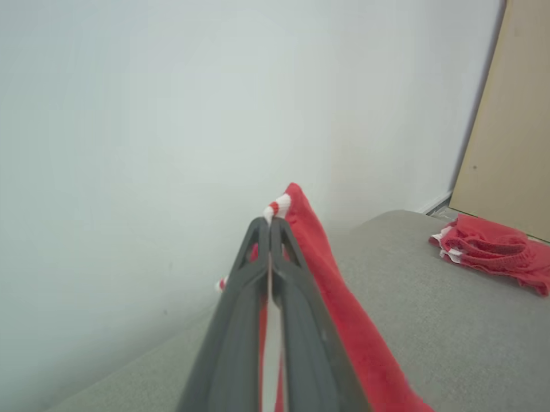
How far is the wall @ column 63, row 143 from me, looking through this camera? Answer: It's 319 mm away.
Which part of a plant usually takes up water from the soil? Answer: The roots usually take up water from the soil.
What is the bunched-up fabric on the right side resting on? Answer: It is resting on the grey surface.
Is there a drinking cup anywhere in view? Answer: No, there is no drinking cup in view.
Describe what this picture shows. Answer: A robot gripper is in front of a red cloth with white edging on a grey surface, with another bunched red cloth to the right and a pale wall behind.
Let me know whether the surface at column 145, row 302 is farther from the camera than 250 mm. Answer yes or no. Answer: yes
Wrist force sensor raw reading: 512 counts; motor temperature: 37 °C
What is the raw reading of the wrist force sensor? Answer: 512 counts
